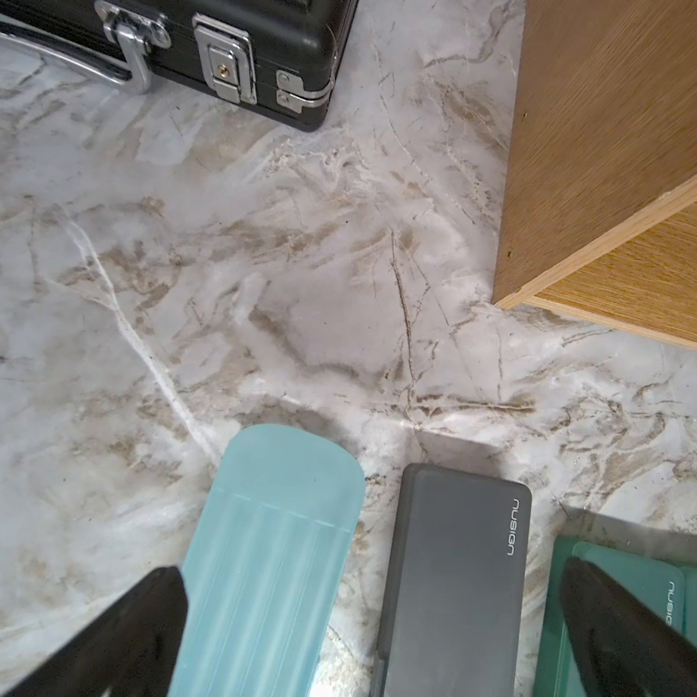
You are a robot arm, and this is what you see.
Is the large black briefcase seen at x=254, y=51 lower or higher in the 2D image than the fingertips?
The large black briefcase seen at x=254, y=51 is higher in the 2D image.

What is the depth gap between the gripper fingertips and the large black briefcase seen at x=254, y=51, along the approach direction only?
17.8 centimeters or so.

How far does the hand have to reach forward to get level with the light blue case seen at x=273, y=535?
7.4 centimeters from the fingertips.

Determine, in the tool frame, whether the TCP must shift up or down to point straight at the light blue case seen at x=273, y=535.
In gripper coordinates, pointing straight at the light blue case seen at x=273, y=535 requires the gripper to move down.

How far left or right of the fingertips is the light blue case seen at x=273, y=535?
Should be 4.9 centimeters to the left.

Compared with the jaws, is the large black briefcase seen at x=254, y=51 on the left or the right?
It's left for the large black briefcase seen at x=254, y=51.

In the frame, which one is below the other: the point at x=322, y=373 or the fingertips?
In the frame, the fingertips are below the point at x=322, y=373.

